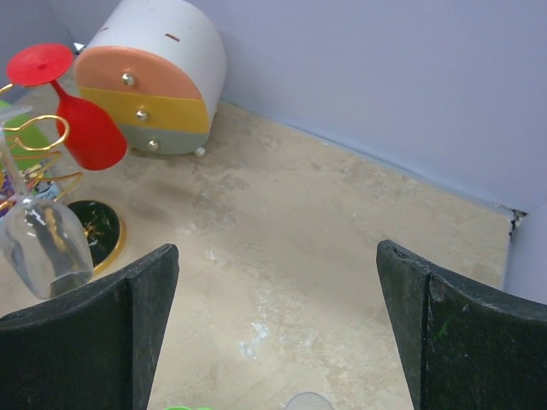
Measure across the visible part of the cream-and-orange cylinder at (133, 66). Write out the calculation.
Real size ≈ 23.3 cm
Opposite edges: (83, 52), (220, 92)
Size in the image = √((220 - 83)² + (92 - 52)²) = 143 px
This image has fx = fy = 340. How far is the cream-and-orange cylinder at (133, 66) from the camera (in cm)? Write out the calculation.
Distance = focal length · real size / size in the image = 340 · 23.3 / 143 = 55.4 cm
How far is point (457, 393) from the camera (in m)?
0.084
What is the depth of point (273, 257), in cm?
61.3
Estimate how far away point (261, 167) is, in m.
0.714
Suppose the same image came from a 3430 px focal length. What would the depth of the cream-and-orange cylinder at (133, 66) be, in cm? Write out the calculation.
Distance = focal length · real size / size in the image = 3430 · 23.3 / 143 = 558.9 cm
